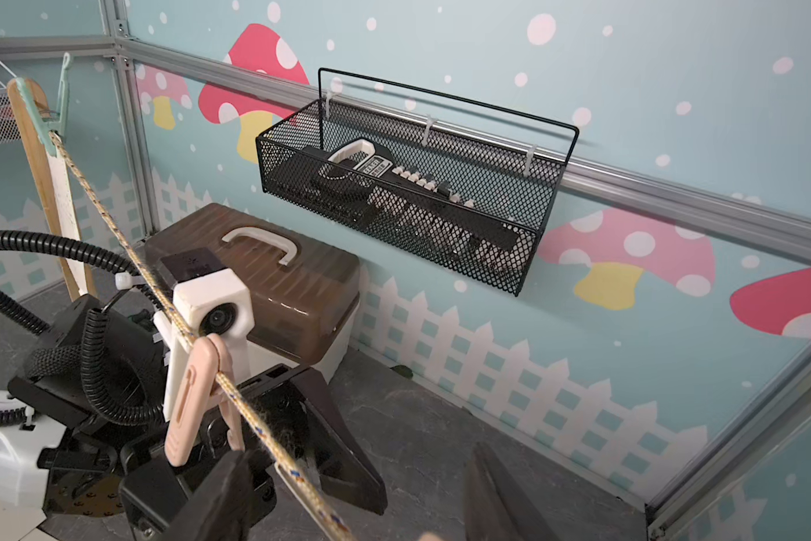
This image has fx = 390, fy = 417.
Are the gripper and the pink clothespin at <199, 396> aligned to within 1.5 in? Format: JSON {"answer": false}
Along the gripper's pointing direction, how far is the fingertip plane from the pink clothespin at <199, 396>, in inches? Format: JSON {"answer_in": 2.9}
